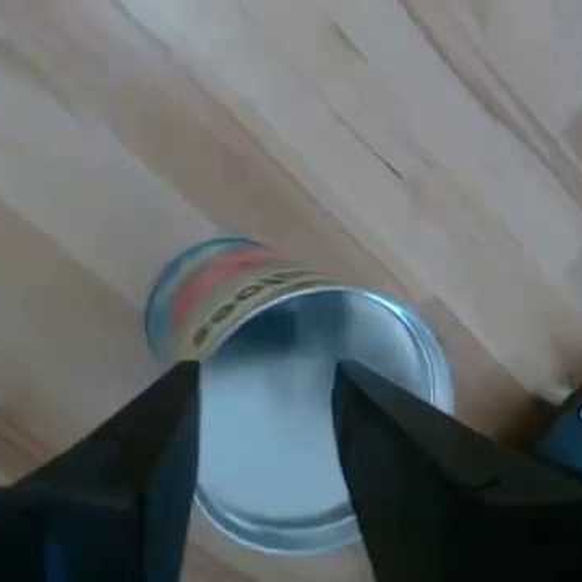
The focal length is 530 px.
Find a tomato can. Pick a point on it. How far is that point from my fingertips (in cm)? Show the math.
Where the fingertips would meet: at (269, 386), depth: about 10.9 cm
Tomato can: at (302, 404), depth: about 12.9 cm
Ahead = object depth - fingertip depth = 12.9 - 10.9 = 2.0 cm
Right of the fingertips: about 1.0 cm
Down from the fingertips: about 0.8 cm
Straight-line distance = sqrt(ahead^2 + right^2 + down^2) = sqrt(2.0^2 + 1.0^2 + 0.8^2) = 2.4 cm
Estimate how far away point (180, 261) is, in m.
0.20
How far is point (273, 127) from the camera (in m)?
0.21
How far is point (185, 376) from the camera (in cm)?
9.6
